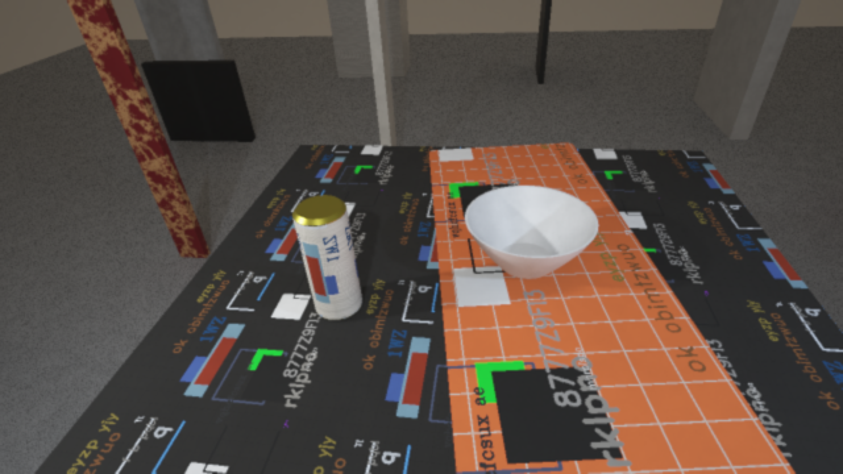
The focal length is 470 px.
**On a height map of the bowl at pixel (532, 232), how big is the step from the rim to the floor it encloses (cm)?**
6.1 cm

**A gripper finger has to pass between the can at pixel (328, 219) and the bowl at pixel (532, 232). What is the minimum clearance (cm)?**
13.2 cm

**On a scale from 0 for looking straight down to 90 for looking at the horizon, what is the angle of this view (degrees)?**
54°

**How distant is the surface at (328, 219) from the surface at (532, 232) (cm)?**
28.5 cm

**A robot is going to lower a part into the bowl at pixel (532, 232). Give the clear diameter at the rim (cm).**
14.6 cm

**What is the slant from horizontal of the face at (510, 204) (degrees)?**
59°

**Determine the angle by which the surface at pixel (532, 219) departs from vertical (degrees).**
35°

